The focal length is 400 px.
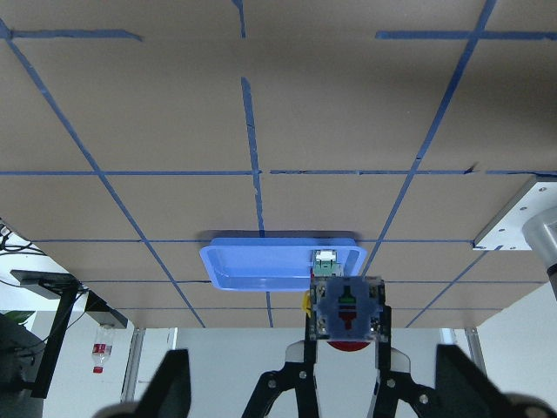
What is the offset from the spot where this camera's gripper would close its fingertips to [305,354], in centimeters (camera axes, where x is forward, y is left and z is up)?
(8.5, -0.2, -3.0)

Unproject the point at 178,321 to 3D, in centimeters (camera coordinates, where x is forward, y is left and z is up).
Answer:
(136.4, 35.5, -39.1)

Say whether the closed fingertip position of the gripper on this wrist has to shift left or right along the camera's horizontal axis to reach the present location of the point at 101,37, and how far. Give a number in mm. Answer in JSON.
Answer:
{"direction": "left", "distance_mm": 196}

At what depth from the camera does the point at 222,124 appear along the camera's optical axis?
0.521 meters

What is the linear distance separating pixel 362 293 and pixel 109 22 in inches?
14.21

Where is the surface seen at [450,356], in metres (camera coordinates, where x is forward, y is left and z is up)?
(0.135, -0.056, -0.050)

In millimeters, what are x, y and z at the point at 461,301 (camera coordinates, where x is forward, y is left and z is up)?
(1182, -524, -280)

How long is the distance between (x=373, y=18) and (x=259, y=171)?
0.933 ft

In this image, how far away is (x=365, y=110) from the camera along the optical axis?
0.499 metres

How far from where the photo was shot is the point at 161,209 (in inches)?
27.75

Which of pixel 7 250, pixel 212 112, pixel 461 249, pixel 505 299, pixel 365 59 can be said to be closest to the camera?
pixel 365 59

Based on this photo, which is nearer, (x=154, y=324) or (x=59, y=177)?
(x=59, y=177)

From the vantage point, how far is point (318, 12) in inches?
15.23

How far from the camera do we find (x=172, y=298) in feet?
3.750

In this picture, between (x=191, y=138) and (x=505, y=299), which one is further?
(x=505, y=299)

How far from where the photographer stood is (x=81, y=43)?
0.415m

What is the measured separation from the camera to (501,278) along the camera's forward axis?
3.329 ft

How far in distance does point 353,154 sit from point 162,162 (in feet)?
0.913

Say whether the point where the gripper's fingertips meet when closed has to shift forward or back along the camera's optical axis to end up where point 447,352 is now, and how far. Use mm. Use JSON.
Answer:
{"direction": "back", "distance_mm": 23}

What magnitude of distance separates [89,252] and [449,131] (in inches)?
29.18

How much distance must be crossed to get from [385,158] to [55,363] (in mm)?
1133

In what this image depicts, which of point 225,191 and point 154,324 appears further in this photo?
point 154,324

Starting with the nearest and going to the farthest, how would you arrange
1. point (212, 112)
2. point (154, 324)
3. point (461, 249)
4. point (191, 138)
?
point (212, 112)
point (191, 138)
point (461, 249)
point (154, 324)

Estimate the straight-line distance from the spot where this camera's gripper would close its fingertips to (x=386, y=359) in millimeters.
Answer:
96

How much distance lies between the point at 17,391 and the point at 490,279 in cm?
125.8

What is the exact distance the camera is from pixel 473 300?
1174mm

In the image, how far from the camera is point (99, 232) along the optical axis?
30.78 inches
